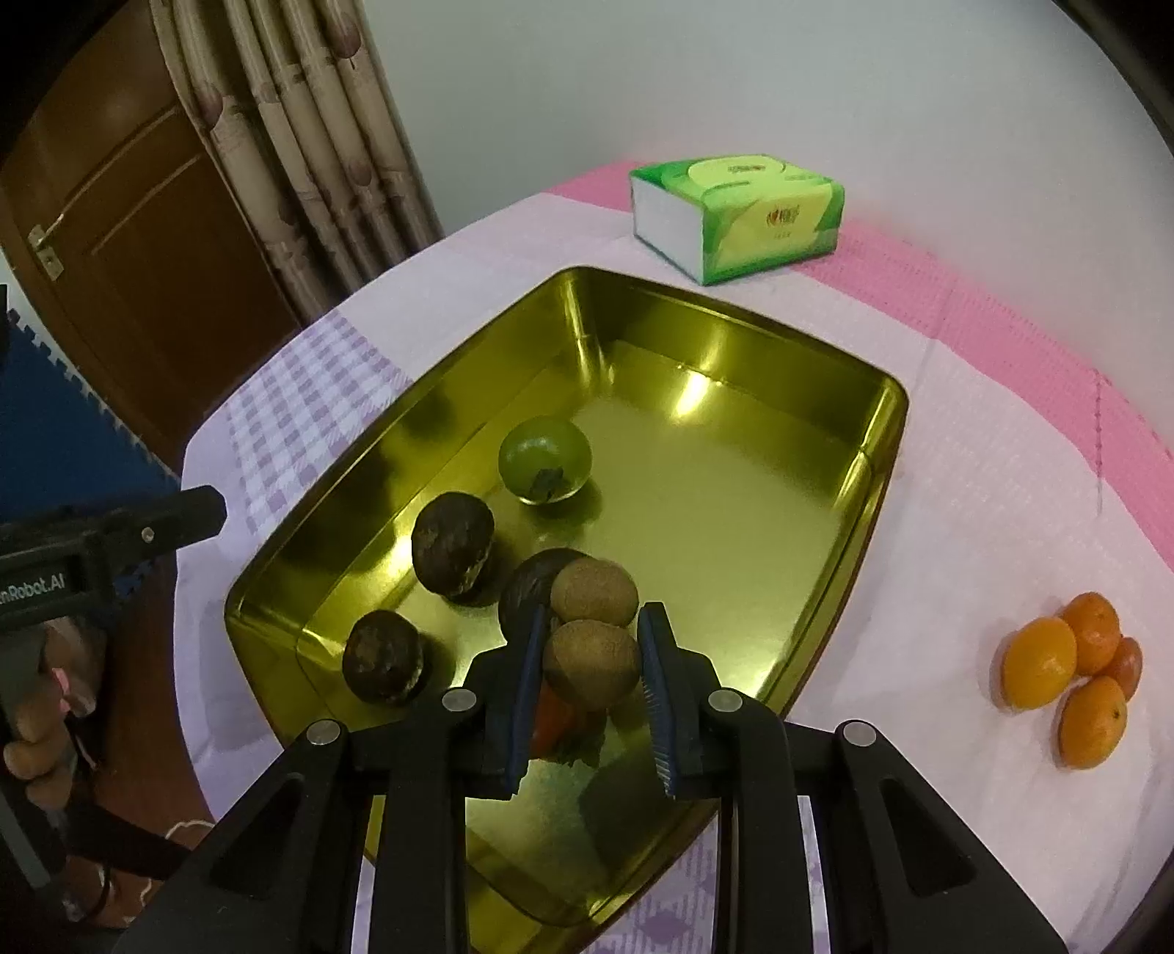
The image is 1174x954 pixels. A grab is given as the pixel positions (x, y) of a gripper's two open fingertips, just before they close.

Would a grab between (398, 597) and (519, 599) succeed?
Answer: No

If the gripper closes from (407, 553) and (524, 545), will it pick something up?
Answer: Yes

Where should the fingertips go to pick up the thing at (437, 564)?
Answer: [[398, 561], [534, 547]]

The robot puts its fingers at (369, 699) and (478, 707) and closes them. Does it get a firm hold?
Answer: No

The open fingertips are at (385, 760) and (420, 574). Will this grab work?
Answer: No

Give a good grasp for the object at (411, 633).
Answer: [[359, 595], [440, 739]]

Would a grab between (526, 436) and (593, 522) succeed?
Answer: Yes

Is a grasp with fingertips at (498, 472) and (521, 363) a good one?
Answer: No

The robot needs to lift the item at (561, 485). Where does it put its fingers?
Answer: [[484, 473], [626, 484]]

